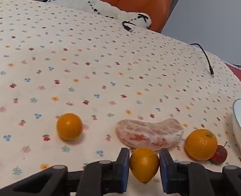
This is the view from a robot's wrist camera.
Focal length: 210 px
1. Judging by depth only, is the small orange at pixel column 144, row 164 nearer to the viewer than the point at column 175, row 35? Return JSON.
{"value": true}
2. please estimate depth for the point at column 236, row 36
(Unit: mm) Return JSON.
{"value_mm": 1125}
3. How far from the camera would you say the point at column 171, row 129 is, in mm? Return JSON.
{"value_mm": 238}
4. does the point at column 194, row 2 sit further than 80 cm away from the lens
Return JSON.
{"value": true}
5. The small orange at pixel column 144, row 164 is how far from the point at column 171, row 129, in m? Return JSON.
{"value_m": 0.112}
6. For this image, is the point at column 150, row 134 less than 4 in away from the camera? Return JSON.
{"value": false}
